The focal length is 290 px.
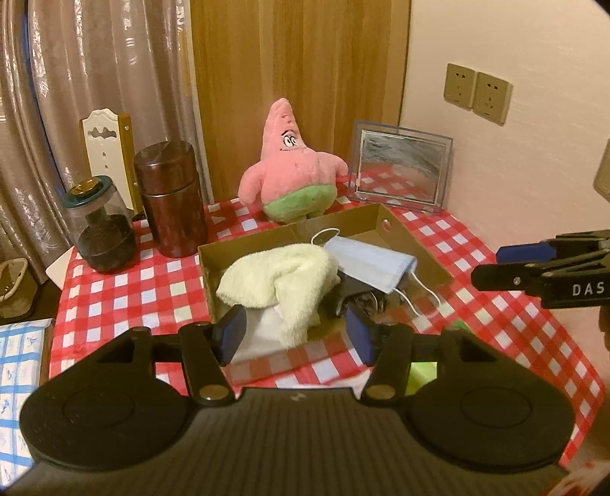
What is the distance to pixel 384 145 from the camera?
56.3cm

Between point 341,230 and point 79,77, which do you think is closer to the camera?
point 341,230

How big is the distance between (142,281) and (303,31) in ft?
1.88

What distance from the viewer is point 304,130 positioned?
24.04 inches

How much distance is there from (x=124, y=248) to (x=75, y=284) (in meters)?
0.14

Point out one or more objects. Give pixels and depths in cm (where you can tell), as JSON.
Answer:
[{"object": "blue face mask", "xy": [374, 263], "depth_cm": 39.3}, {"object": "brown canister", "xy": [171, 202], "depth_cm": 43.7}, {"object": "glass jar", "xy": [97, 225]}, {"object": "dark cloth", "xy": [354, 293], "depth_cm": 38.3}, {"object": "pink star plush", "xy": [291, 168], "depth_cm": 50.0}, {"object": "cream towel", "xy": [282, 278], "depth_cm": 35.7}]

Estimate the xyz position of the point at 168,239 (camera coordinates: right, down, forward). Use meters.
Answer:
(-0.233, -0.004, 0.475)

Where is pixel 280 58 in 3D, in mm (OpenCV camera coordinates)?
(-36, -368, 485)

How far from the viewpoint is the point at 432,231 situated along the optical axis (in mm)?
553

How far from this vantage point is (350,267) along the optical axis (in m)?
0.42

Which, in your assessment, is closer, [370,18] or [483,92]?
[483,92]

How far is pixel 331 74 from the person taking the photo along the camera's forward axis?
0.55 meters

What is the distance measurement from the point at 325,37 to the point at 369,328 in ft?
1.96

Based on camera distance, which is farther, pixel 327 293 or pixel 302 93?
pixel 302 93

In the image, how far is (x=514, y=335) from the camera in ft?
1.15

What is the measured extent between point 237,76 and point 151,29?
2.943 feet

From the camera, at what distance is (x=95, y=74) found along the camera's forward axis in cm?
87.6

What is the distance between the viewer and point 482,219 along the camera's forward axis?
521 millimetres
